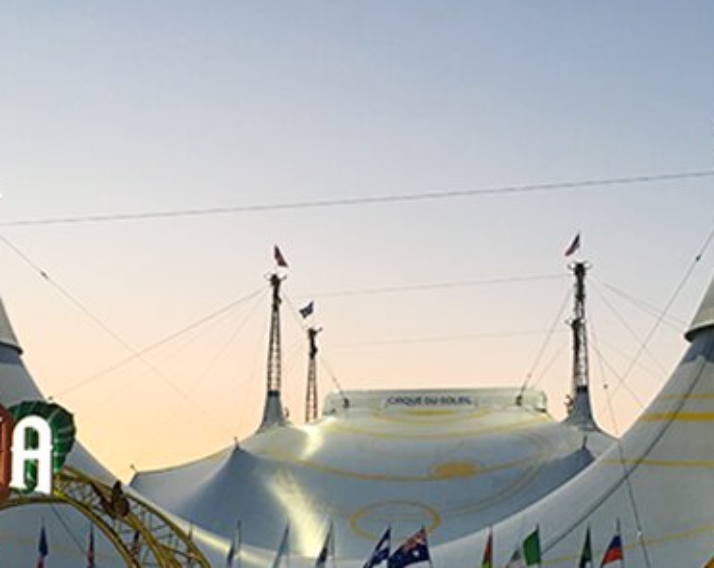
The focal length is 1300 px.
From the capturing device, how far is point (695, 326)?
27263 millimetres

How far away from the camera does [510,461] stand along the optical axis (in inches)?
1415

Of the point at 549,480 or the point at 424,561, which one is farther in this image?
the point at 549,480

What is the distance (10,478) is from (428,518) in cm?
2009

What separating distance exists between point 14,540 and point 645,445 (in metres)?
12.8

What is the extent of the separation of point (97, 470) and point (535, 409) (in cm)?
1720

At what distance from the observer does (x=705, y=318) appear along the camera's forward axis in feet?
89.1

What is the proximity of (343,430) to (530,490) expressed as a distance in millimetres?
6630

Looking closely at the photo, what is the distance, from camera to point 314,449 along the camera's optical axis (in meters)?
37.4

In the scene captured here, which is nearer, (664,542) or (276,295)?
(664,542)

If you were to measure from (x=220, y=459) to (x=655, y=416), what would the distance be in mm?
16225

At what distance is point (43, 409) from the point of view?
15431 mm

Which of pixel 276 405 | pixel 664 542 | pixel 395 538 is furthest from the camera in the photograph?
pixel 276 405

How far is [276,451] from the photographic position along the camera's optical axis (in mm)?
37275

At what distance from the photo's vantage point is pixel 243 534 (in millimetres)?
34166

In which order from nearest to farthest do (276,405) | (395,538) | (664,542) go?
(664,542), (395,538), (276,405)

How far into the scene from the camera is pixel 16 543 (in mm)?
25965

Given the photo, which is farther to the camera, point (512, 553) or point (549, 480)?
point (549, 480)

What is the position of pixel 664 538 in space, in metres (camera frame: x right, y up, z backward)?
(5.50, -4.55, -23.11)

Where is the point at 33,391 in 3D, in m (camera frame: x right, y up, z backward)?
(-7.54, -2.51, -29.85)

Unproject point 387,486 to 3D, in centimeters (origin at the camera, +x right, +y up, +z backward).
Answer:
(85, -558, -3552)

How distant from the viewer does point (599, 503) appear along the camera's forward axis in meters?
24.2

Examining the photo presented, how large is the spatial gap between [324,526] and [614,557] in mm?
13366
